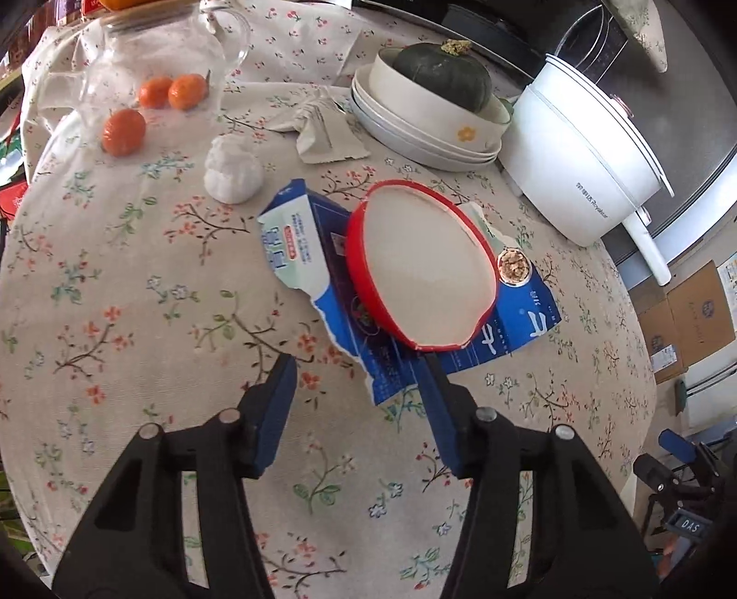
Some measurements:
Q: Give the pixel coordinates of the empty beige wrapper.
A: column 317, row 131
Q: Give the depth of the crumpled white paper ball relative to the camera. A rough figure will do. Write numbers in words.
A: Fifteen centimetres
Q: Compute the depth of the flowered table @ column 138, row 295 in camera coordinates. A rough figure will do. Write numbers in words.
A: Twelve centimetres
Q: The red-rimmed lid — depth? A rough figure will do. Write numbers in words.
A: Eighteen centimetres
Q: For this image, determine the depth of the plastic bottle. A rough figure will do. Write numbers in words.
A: No plastic bottle in view
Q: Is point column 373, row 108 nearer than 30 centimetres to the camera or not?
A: Yes
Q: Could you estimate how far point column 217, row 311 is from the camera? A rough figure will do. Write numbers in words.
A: Thirteen centimetres
